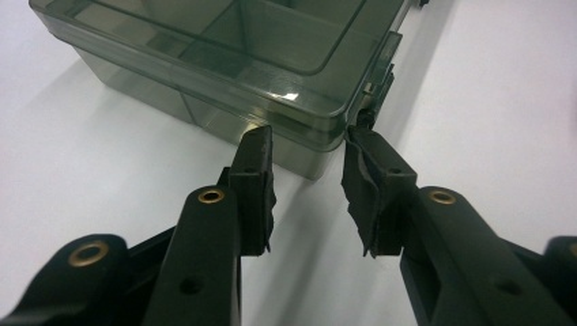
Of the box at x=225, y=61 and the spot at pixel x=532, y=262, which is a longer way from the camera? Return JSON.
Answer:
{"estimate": "box at x=225, y=61"}
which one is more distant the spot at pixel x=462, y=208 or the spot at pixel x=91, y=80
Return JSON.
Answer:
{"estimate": "spot at pixel x=91, y=80"}
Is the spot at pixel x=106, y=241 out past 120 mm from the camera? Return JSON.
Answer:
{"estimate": false}
